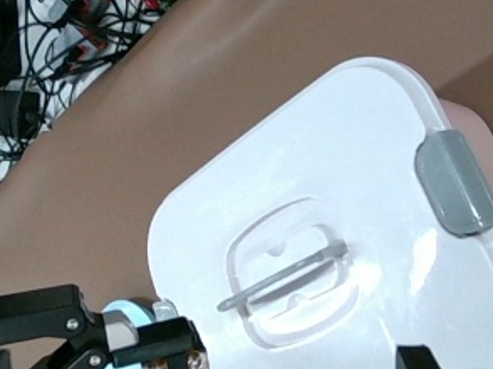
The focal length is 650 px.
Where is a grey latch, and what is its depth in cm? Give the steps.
Pixel: (456, 188)
Opposite edges: (429, 135), (478, 232)
Apparent span = sqrt((478 - 429)^2 + (232 - 135)^2) = 109 px
True span ≈ 6.5 cm
Depth = focal length * true span / apparent span = 650 * 6.5 / 109 = 38.8 cm
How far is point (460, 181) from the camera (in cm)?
39.1
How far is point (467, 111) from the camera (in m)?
0.518
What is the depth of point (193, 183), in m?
0.570
